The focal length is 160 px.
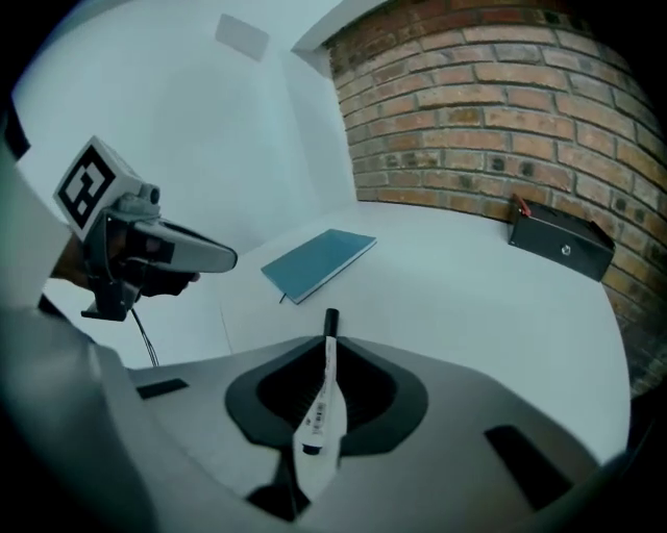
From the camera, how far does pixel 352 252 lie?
0.298m

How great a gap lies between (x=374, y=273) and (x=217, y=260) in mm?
217

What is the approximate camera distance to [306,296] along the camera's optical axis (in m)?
0.236

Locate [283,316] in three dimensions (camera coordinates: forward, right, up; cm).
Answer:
(21.4, -7.0, -7.8)

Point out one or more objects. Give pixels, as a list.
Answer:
- marker (325,385)

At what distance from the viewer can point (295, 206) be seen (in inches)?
20.90

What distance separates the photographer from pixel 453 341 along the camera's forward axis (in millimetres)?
131

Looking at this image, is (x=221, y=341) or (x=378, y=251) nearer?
(x=221, y=341)

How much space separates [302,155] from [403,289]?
0.530m

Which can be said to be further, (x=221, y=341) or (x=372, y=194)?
(x=372, y=194)

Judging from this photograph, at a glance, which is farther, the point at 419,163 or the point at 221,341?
the point at 419,163

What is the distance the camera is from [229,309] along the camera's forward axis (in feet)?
0.813

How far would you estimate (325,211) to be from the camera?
608mm

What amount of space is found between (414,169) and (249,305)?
1.887ft

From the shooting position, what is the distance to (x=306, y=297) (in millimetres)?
237

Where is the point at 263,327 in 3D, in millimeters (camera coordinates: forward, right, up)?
(205, -99, -92)

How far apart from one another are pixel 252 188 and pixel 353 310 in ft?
1.656

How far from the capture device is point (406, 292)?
20.4 cm
